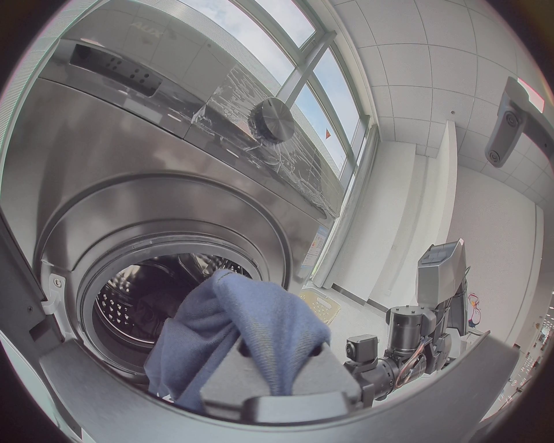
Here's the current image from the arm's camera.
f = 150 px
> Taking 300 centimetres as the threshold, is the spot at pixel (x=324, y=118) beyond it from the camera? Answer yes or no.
No.
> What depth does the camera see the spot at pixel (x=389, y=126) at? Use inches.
72.3
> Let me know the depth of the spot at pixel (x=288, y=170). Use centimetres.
21.0
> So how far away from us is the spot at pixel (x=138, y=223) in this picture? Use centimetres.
11.9
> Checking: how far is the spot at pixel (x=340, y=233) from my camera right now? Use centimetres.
203.3
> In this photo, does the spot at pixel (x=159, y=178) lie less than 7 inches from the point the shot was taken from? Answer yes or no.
Yes.
